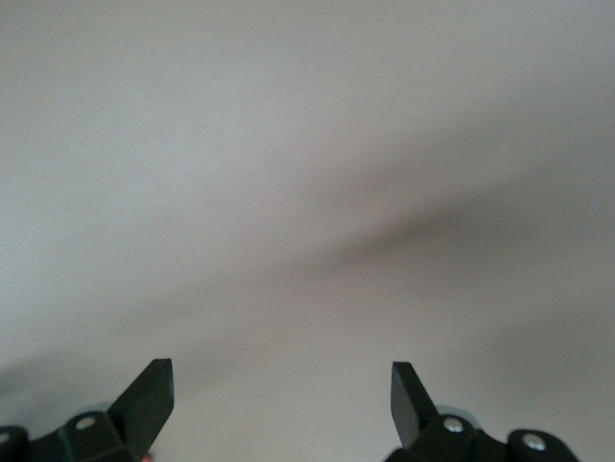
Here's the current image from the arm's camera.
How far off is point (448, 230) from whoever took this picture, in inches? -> The camera is separated from point (448, 230) by 13.8in.
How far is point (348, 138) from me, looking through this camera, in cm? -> Point (348, 138) has a depth from the camera of 33.3cm.
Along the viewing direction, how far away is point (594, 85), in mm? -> From where the picture was taken, point (594, 85) is about 313mm away.
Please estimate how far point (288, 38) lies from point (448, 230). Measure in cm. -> The direct distance between point (288, 38) and point (448, 230) works out to 22.3cm.
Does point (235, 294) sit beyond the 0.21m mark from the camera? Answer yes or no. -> yes
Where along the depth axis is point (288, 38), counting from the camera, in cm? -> Point (288, 38) sits 31.3cm from the camera.
